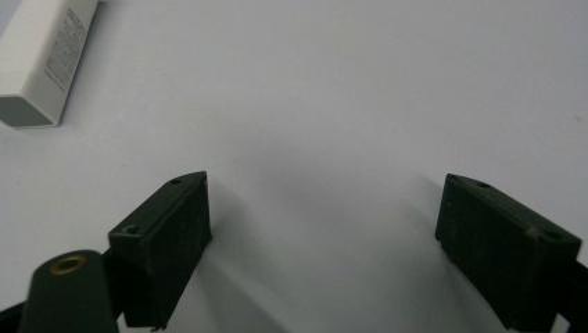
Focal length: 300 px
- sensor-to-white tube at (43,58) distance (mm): 116
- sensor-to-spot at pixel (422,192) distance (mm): 108
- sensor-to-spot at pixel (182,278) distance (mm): 72
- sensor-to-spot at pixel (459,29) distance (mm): 152
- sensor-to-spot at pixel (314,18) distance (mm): 156
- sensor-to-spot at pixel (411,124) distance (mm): 123
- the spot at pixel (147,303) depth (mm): 60
